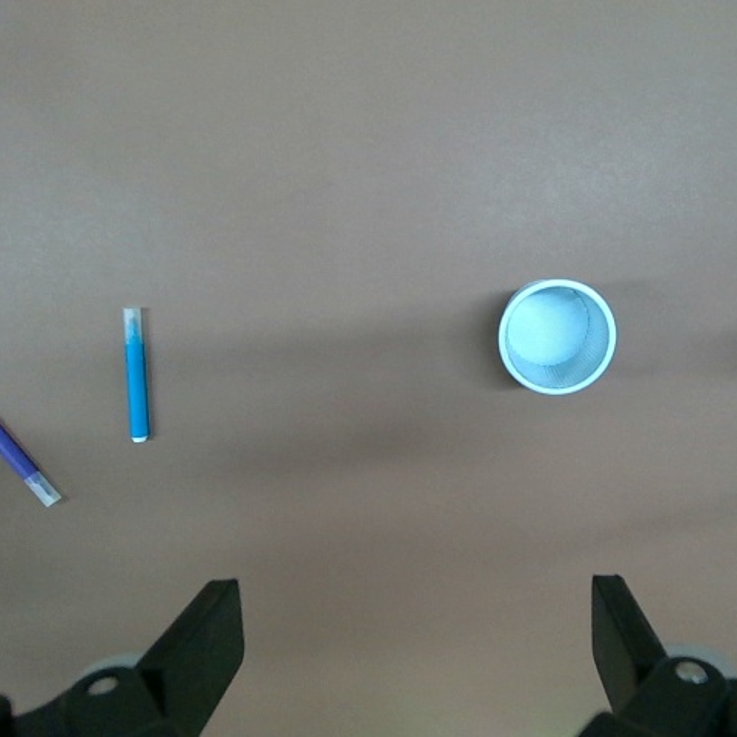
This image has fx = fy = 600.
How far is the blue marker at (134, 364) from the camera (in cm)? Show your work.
Actual size ≈ 13.0 cm
Endpoints: (131, 307), (140, 440)
Apparent size = √((140 - 131)² + (440 - 307)²) = 133 px
Distance from the camera = focal length · actual size / apparent size = 600 · 13.0 / 133 = 58.6 cm
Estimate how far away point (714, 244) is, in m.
0.532
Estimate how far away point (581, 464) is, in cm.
57.9
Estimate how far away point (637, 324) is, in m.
0.549
